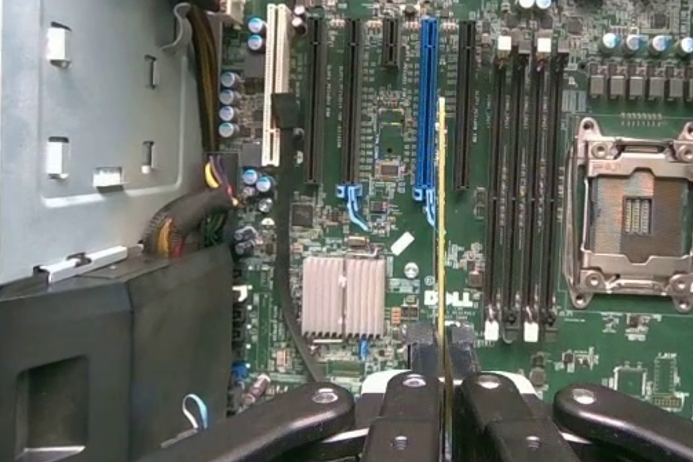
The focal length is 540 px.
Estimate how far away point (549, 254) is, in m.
0.296
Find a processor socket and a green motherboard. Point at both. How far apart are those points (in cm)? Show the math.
Processor socket: pixel (645, 188), depth ≈ 29.3 cm
Green motherboard: pixel (617, 43), depth ≈ 29.5 cm
Difference across the image ≈ 8.0 cm
Depth difference = 29.5 − 29.3 = 0.2 cm
Distance = √(difference across the image² + depth difference²) = √(8.0² + 0.2²) = 8.0 cm
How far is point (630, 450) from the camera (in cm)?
9.1
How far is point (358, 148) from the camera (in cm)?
30.2
